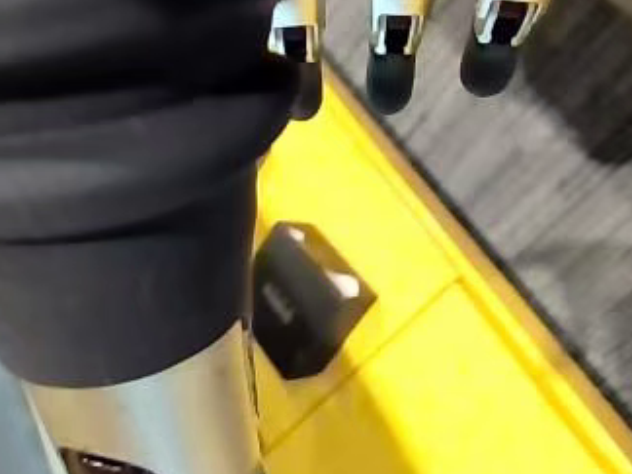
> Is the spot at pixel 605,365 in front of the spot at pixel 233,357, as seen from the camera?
no
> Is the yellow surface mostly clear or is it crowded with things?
The part of it in view is mostly clear.
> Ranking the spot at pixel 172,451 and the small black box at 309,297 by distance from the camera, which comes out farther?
the small black box at 309,297
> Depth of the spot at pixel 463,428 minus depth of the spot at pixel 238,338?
382 mm
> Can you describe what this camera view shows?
A small black boxy object sits on a bright yellow surface beside a grey, streaky area, with black and metallic gripper parts in the foreground.
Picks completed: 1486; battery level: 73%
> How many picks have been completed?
1486 picks have been completed.
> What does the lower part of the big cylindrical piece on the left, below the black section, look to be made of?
It looks like shiny, silvery metal.
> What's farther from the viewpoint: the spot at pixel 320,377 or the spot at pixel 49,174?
the spot at pixel 320,377
